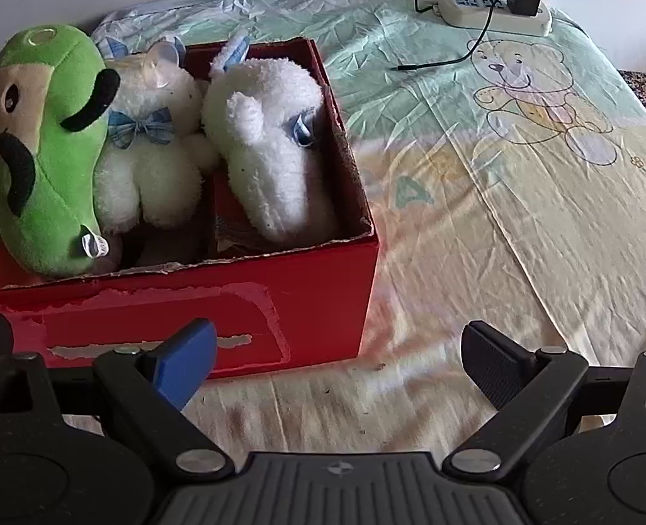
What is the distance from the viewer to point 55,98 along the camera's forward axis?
18.3cm

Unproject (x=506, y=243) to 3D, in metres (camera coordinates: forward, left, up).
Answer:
(0.371, -0.152, 0.013)

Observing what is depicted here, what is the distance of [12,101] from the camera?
0.178m

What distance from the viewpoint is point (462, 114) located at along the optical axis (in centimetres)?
46.8

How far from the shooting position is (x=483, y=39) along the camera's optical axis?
0.566m

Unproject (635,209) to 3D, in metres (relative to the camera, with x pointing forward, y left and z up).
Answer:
(0.395, -0.313, 0.045)

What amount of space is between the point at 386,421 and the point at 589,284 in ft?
0.675

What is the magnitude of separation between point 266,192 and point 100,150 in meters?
0.094

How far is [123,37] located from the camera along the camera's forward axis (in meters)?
0.554

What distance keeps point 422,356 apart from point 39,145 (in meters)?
0.262

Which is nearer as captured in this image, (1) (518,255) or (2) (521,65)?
(1) (518,255)

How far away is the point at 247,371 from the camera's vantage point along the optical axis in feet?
0.972

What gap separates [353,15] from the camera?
583 millimetres

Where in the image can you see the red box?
(314, 299)

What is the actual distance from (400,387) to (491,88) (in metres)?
0.377

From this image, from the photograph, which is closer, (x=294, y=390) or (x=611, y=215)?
(x=294, y=390)

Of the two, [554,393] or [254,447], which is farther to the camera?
[254,447]

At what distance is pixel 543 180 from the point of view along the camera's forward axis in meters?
0.414
